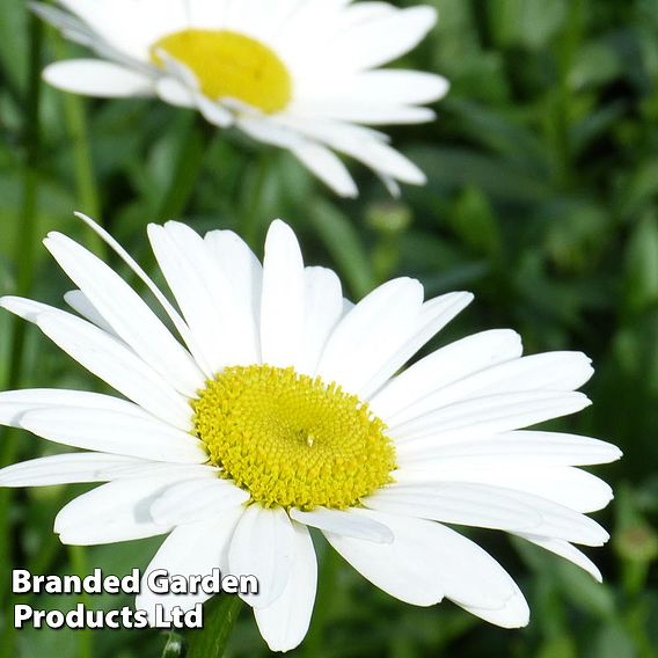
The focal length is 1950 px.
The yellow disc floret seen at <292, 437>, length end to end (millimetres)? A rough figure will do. I'd say 27 millimeters.
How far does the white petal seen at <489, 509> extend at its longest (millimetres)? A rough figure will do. Roughly 29 millimeters.
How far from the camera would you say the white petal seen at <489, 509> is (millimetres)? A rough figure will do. I'd say 225 millimeters.
